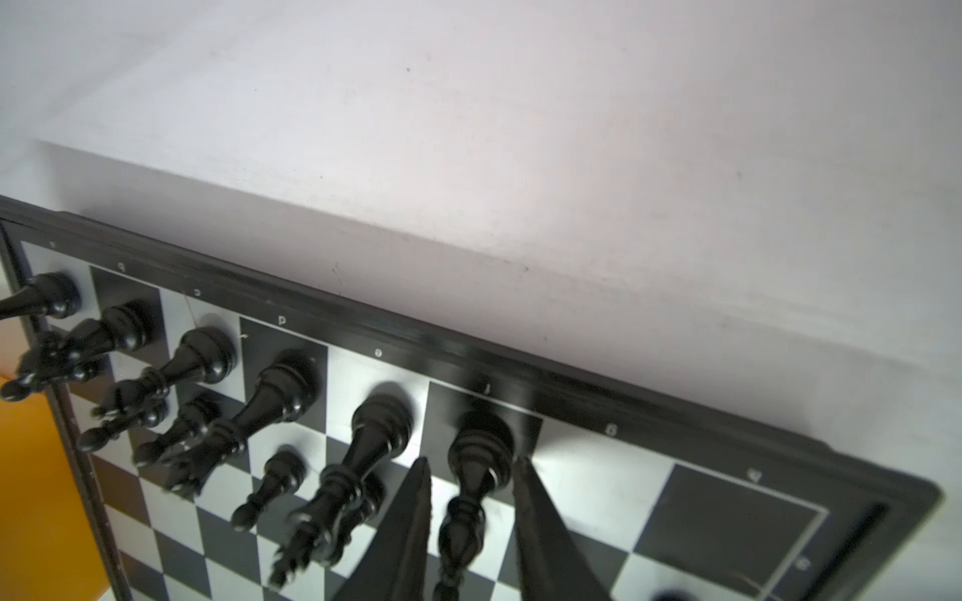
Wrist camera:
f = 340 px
Compute the distance along the gripper's forward axis from the finger tips to the pawn seen at (198, 411). (in cm) Number only.
=> 3.6
Is the pawn seen at (198, 411) left or right of the robot hand?
=> left
I'm trying to aim at the board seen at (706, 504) — tell me the sideways and up/down shift. (in cm) Number only. Positive means right and down.
=> [+6.6, +0.4]
